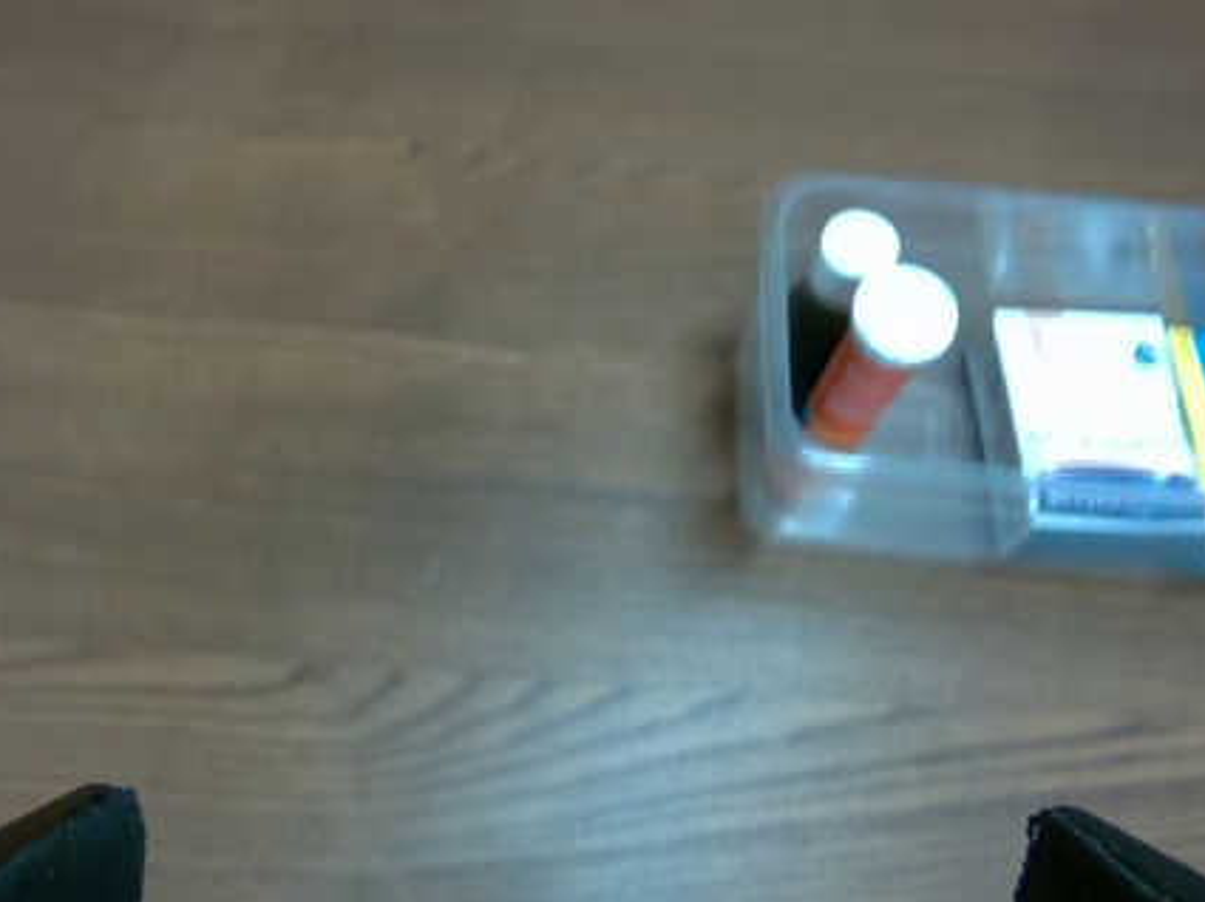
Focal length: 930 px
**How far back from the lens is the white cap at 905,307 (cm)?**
roughly 29.8 cm

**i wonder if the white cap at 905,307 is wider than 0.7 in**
yes

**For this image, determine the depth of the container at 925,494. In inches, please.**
roughly 14.0 in

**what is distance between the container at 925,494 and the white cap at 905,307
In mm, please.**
roughly 86 mm

